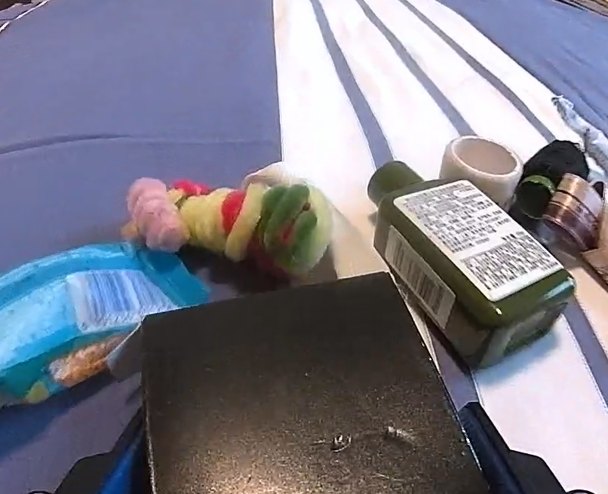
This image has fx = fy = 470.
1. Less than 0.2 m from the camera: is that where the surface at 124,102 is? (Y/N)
N.
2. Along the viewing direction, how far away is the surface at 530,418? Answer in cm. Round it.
It's roughly 12 cm from the lens.
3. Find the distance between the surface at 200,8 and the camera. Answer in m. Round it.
0.47 m, roughly.
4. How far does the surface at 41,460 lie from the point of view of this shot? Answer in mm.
The camera is 107 mm from the surface at 41,460.
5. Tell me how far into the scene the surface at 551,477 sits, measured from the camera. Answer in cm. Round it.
Looks like 7 cm.
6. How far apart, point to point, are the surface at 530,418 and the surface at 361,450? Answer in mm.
Roughly 63 mm in a straight line.
